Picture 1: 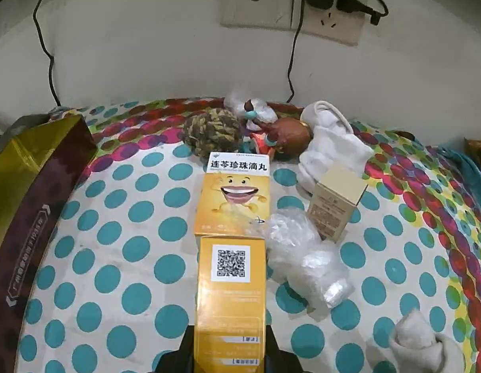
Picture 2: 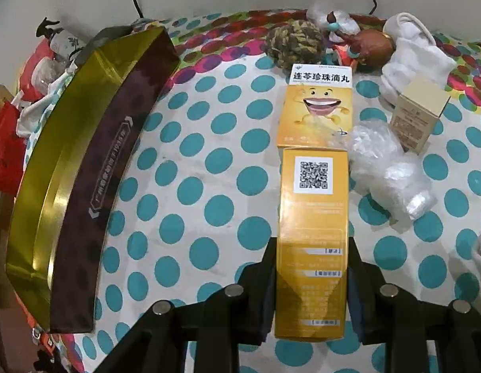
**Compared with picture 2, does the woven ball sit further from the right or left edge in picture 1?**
right

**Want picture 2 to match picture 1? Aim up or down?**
up

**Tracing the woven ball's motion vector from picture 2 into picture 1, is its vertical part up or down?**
down

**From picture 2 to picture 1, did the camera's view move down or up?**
up

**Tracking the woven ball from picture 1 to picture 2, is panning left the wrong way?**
yes

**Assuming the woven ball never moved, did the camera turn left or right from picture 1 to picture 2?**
left

